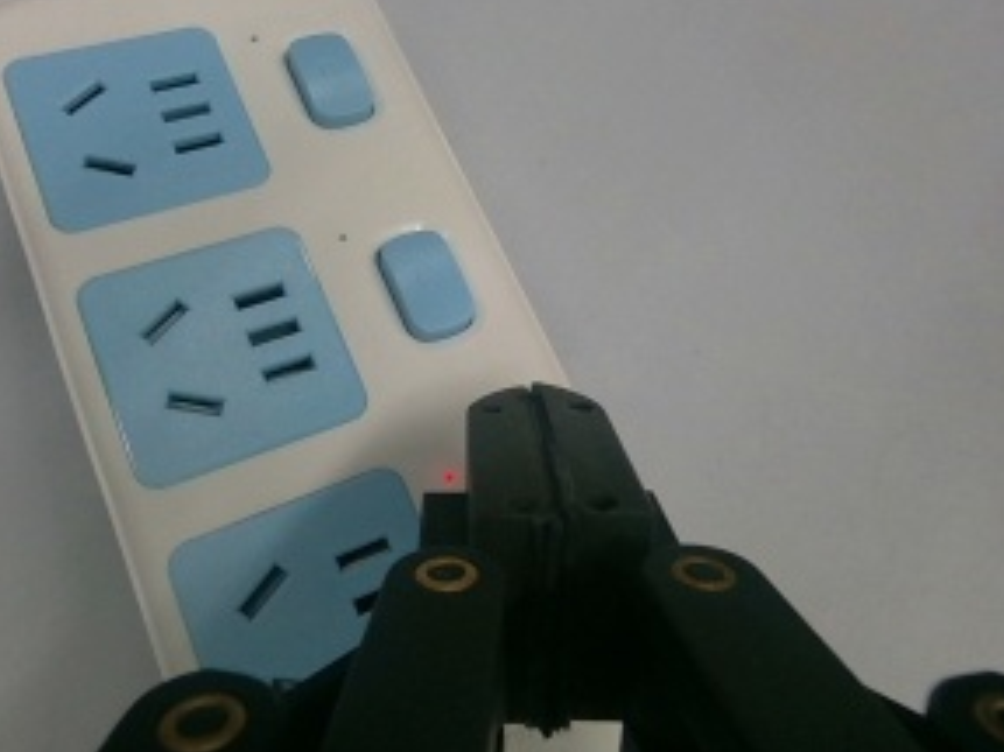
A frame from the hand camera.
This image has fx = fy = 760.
1. A scan reads the image's pixels row by row starting from the top. Which does it reach first, the socket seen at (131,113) or the power strip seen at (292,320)? Answer in JSON.
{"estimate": "the socket"}
2. To move the power strip onto the spot of the socket by the shortest path, which way does it go in the image, right or left? Answer in JSON.
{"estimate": "left"}
3. Listing them left to right as the camera sees them, which should I name first, the socket or the power strip? Answer in JSON.
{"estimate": "the socket"}
4. If the items were numbered upward starting from the bottom of the picture, which of the power strip or the socket gets the larger number? Answer in JSON.
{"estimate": "the socket"}
